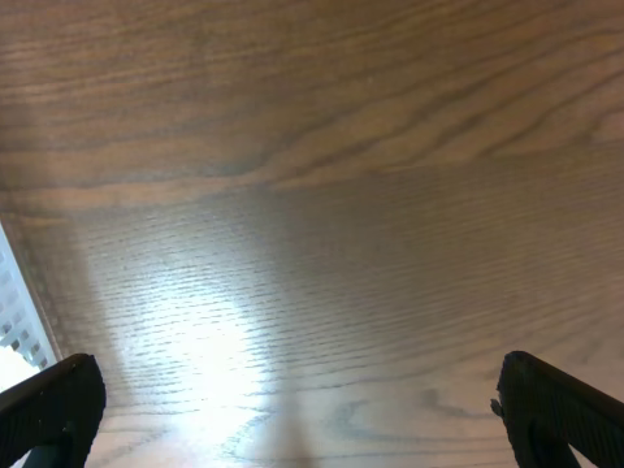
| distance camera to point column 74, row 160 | 26.7 centimetres |
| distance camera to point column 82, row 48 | 24.9 centimetres |
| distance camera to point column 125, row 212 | 28.0 centimetres |
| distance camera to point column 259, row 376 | 32.6 centimetres |
